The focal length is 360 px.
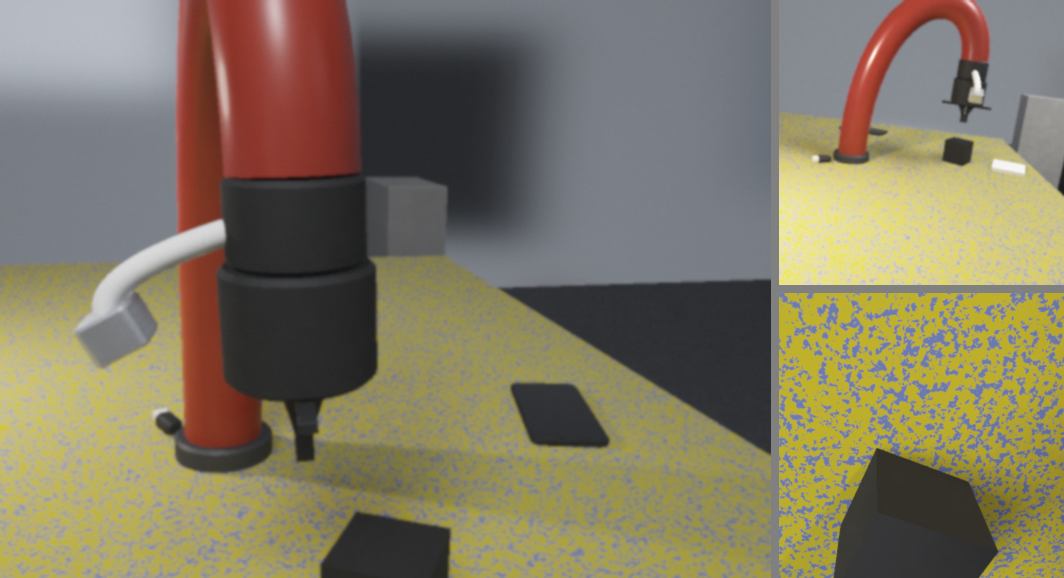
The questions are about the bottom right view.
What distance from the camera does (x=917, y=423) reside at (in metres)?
0.206

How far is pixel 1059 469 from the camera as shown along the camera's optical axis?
9.08 inches

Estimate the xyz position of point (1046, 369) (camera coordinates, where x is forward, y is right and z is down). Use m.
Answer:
(0.202, 0.067, -0.035)

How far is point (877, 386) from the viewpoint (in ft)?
0.638

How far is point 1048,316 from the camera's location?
0.190 metres

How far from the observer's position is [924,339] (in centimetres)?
18.7

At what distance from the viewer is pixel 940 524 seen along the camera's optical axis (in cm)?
16.9

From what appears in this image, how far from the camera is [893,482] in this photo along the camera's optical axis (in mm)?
183

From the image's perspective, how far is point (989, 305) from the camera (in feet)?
0.605

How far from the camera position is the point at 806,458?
0.208 m
